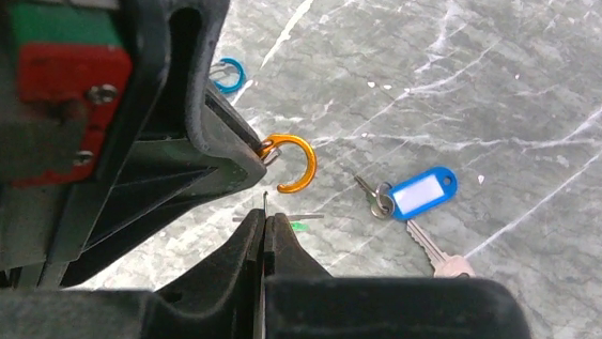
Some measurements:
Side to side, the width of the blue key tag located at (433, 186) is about 0.02m.
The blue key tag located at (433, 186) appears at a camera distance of 0.27m.
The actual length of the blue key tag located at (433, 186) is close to 0.04m.
